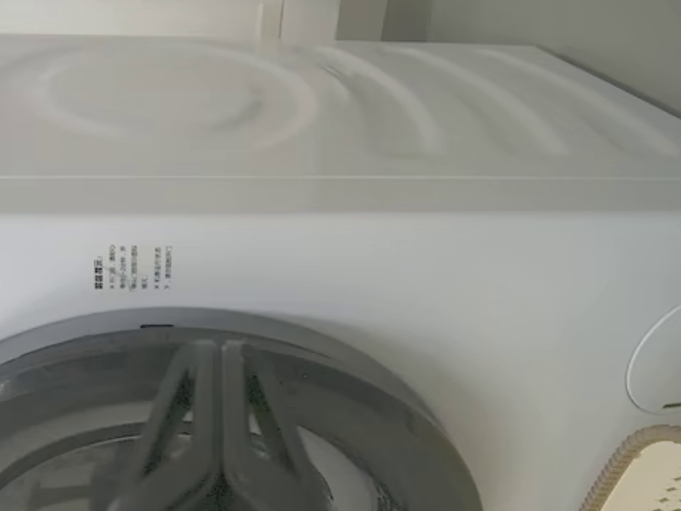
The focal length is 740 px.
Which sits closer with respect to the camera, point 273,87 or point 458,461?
point 458,461

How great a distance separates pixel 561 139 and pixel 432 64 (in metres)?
0.20

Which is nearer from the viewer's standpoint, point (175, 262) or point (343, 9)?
point (175, 262)

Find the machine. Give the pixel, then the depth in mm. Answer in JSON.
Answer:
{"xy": [292, 233], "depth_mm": 441}

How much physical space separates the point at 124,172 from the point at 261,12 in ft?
3.05

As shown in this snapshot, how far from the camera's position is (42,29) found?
1.24 metres

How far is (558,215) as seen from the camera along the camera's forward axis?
0.49 m

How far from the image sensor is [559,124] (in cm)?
63.9

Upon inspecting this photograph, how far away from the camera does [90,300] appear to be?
0.42 meters

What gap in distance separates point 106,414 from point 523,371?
0.28 m

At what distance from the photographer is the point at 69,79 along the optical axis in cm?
60.9

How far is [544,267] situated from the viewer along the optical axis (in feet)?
1.63

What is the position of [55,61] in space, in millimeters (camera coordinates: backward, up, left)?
(-643, 179, 259)

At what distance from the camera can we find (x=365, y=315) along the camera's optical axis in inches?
18.70

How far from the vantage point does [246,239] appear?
0.43 metres

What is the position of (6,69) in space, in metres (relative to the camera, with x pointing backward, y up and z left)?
(-0.612, 0.166, 0.293)

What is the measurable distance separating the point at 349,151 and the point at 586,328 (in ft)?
0.66

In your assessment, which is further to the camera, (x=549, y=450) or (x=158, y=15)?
(x=158, y=15)
